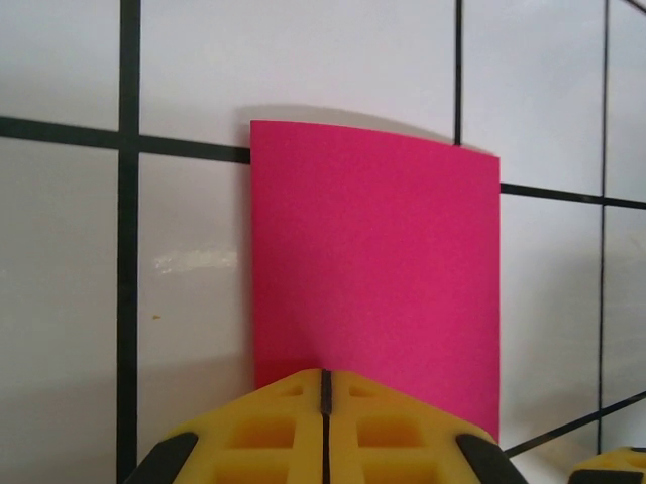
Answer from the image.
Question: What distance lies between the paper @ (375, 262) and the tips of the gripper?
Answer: 3.8 centimeters

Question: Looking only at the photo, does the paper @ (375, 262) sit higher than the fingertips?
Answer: yes

